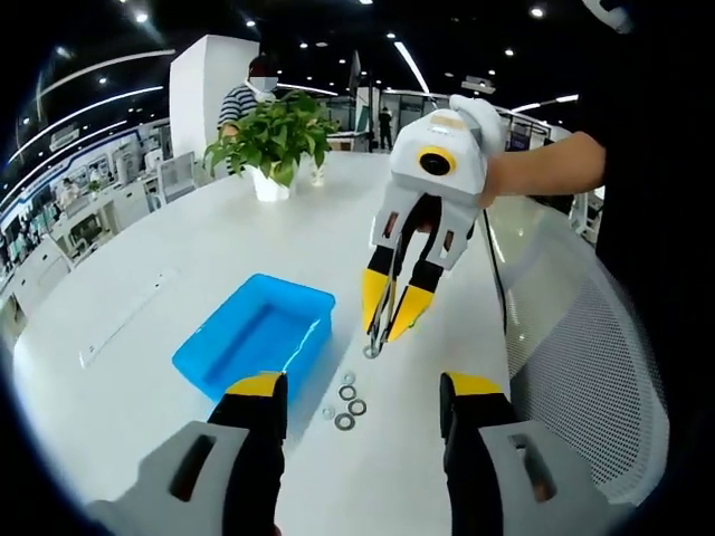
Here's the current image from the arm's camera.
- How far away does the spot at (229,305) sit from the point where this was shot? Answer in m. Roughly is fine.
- Close to 0.25 m.
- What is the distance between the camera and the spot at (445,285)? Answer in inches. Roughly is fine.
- 15 in.
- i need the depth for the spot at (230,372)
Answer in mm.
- It's roughly 220 mm from the lens.
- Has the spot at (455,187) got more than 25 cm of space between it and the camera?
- nope
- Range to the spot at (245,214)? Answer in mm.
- I'd estimate 597 mm.
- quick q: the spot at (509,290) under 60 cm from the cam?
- yep
